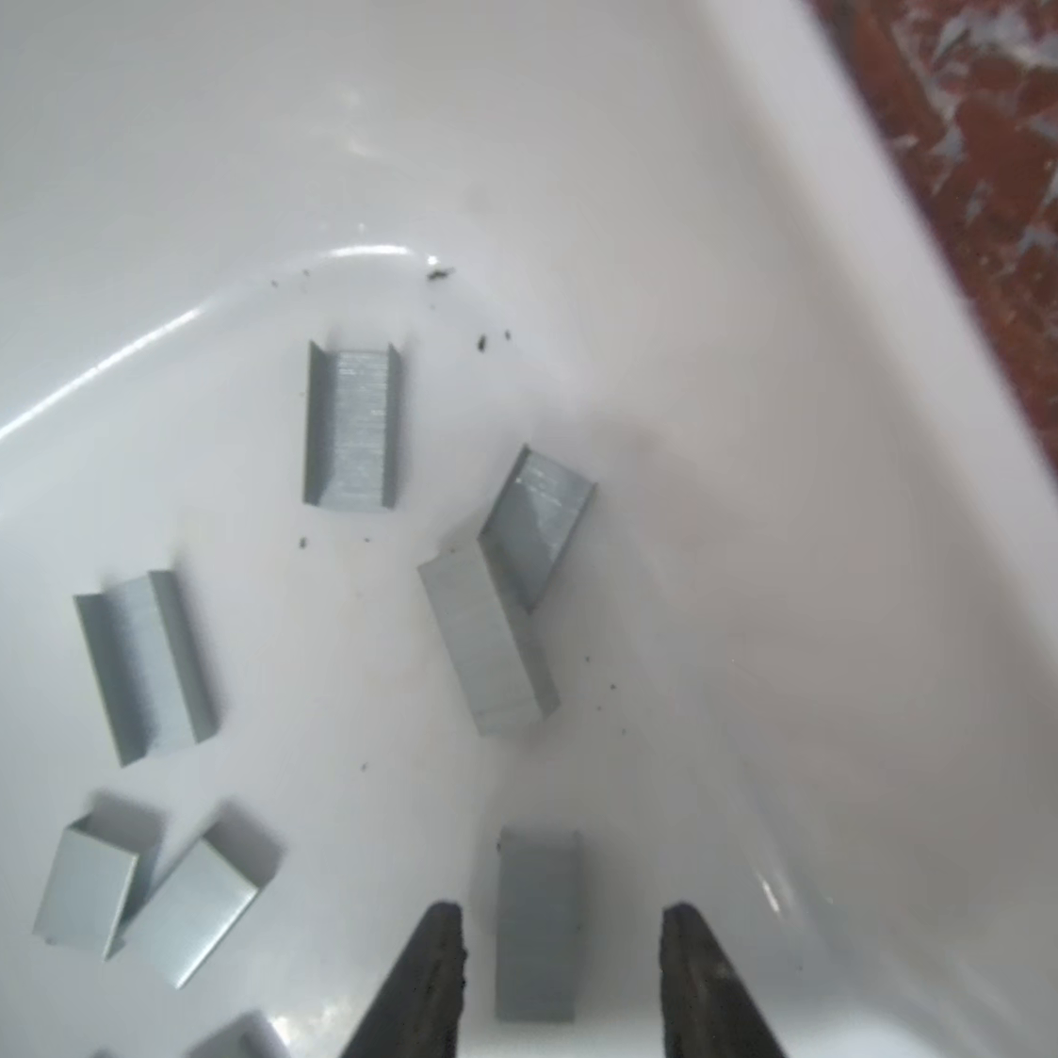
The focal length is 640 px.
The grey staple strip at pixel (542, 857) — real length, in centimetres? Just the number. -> 3.0
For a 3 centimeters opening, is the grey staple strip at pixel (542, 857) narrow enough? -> yes
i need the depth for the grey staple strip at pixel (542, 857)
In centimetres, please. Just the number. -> 10.3
